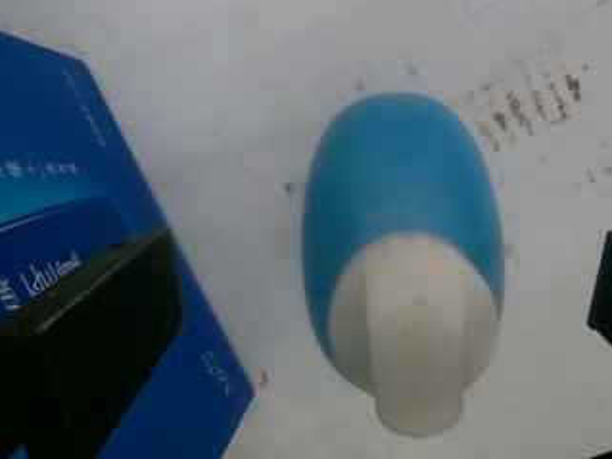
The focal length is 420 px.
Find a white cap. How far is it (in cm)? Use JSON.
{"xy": [413, 310], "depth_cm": 7.3}
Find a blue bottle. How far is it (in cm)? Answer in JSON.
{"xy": [403, 260], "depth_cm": 7.8}
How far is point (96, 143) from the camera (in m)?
0.235
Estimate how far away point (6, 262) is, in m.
0.154
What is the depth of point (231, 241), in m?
0.275
